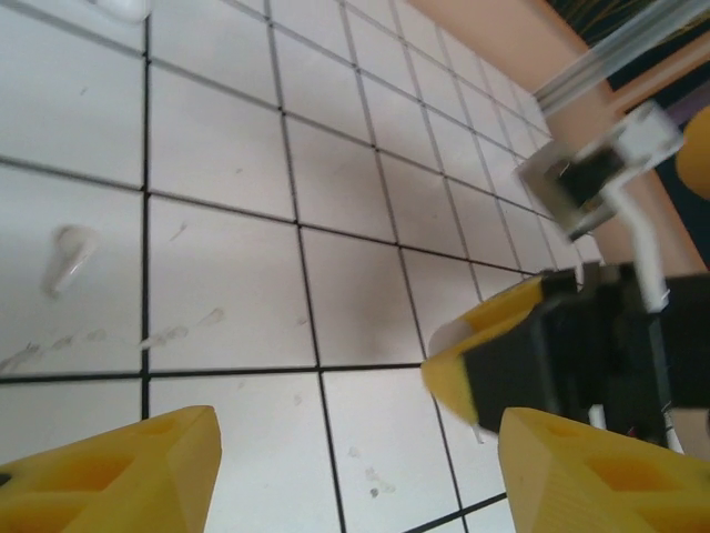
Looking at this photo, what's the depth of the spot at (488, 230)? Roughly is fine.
Roughly 48 cm from the viewpoint.

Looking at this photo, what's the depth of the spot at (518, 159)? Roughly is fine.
Roughly 64 cm from the viewpoint.

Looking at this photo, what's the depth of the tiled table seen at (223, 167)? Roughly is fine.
Roughly 28 cm from the viewpoint.

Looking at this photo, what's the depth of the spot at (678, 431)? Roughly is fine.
Roughly 65 cm from the viewpoint.

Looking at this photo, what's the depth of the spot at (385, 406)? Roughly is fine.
Roughly 29 cm from the viewpoint.

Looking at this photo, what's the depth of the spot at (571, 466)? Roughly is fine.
Roughly 6 cm from the viewpoint.

